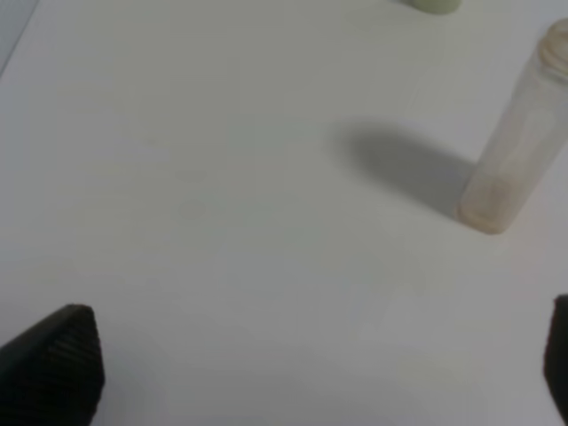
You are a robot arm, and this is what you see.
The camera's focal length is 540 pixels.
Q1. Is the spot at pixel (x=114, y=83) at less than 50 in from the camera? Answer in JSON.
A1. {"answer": true}

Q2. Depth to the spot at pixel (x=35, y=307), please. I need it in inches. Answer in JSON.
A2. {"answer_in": 14}

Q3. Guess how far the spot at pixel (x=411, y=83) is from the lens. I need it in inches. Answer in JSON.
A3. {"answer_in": 19}

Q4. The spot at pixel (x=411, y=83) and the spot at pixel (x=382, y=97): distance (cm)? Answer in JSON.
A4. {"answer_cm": 3}

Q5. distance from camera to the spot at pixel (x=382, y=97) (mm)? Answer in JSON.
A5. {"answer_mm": 480}

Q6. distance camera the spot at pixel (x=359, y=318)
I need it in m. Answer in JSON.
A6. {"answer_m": 0.36}

